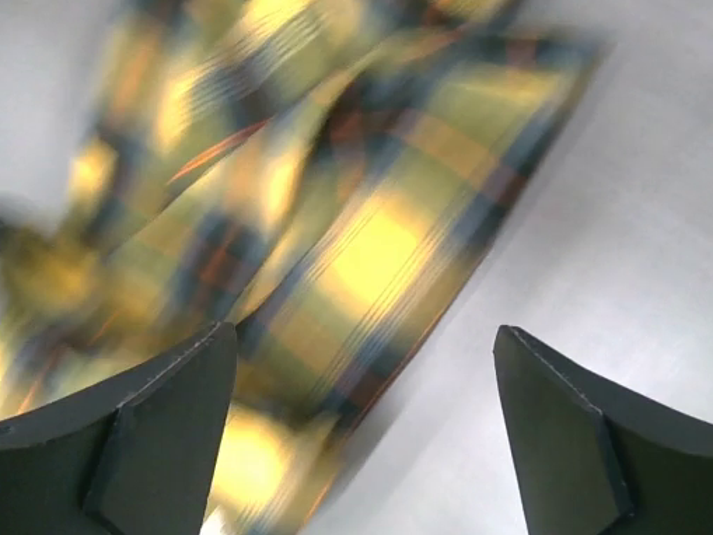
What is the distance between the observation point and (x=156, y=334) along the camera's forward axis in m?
0.339

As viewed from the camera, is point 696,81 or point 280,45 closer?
point 696,81

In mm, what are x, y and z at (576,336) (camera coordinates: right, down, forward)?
(110, 35, 271)

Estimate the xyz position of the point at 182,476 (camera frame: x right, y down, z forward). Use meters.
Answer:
(-0.034, 0.042, 0.109)

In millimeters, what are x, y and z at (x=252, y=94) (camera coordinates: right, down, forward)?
(-57, -96, 306)

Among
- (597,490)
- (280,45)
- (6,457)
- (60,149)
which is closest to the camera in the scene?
(6,457)

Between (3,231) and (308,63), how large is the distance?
222 mm

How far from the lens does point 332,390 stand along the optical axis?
31.2cm

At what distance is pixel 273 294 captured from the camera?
1.050 feet

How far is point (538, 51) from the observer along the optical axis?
246 mm

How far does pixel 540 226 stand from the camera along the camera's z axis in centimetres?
27.1

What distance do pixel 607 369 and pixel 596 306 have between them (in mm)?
32

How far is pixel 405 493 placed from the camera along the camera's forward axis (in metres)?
0.326

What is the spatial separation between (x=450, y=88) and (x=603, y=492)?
0.703ft

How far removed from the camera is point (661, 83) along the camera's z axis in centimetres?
23.9

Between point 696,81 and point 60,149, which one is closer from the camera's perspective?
point 696,81

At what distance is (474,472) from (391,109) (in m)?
0.203

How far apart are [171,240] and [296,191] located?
0.318ft

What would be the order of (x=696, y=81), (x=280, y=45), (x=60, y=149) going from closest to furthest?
1. (x=696, y=81)
2. (x=280, y=45)
3. (x=60, y=149)

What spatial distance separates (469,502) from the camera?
30.9 centimetres

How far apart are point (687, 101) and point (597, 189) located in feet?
0.172

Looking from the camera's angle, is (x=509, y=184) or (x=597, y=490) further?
(x=509, y=184)

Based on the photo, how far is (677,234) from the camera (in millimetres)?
246
